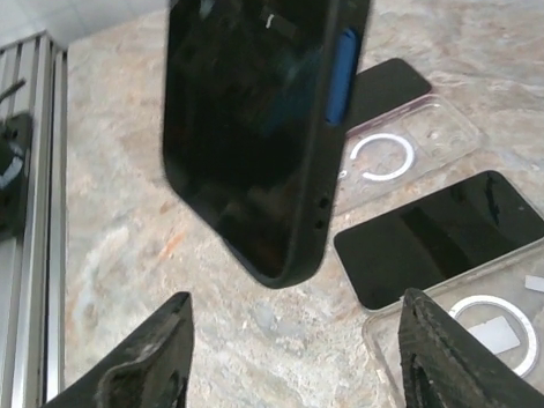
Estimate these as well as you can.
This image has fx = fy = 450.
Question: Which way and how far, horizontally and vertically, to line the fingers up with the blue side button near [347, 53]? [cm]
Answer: right: 0.9 and up: 5.2

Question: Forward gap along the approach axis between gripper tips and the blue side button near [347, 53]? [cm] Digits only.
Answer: 1.3

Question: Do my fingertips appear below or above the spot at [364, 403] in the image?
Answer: Above

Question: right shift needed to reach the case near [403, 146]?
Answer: Yep

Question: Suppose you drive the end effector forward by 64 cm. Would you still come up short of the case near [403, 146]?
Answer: Nope

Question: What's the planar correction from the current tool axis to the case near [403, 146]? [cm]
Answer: right: 9.8 and down: 10.3

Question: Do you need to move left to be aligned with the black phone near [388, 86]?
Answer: Nope

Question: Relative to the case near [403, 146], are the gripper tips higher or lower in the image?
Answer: Lower

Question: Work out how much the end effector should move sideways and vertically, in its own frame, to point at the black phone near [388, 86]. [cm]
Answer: right: 9.3 and down: 6.8

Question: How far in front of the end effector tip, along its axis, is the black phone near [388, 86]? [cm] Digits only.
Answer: 36.7

